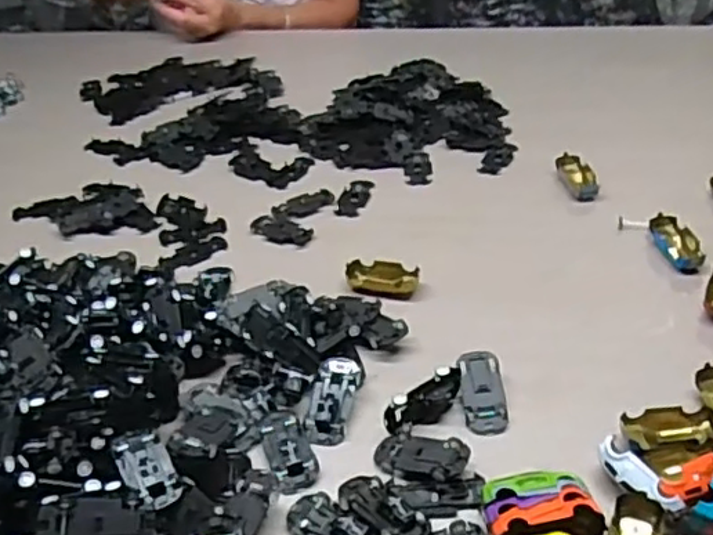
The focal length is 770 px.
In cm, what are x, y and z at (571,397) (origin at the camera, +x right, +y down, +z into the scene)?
(15.7, 9.5, 55.4)

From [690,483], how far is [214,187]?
0.550m

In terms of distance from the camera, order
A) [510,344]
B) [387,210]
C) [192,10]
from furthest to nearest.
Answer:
[192,10] → [387,210] → [510,344]

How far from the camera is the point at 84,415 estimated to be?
49.8 centimetres

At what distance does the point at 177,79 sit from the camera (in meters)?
1.078

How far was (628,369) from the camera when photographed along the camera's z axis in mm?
572

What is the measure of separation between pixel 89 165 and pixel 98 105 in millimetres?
171

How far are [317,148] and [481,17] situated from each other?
1570 millimetres

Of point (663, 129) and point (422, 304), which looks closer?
point (422, 304)

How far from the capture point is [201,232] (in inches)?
30.17

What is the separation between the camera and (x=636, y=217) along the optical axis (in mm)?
717

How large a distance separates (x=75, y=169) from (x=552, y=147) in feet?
1.776

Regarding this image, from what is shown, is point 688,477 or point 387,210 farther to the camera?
point 387,210

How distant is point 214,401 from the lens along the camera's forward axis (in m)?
0.553

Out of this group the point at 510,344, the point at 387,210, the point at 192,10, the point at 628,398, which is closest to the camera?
the point at 628,398

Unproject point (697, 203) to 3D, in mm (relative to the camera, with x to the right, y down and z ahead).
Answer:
(327, -61, 726)

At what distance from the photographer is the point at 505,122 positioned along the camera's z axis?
2.957ft

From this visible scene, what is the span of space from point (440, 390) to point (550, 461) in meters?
0.088

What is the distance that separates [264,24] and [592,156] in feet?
2.220

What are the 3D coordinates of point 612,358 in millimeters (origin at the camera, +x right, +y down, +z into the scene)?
(197, 70, 583)

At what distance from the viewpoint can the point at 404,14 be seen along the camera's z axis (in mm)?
2403

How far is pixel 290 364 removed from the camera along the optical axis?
0.575 meters

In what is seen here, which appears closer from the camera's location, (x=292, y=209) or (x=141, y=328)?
(x=141, y=328)
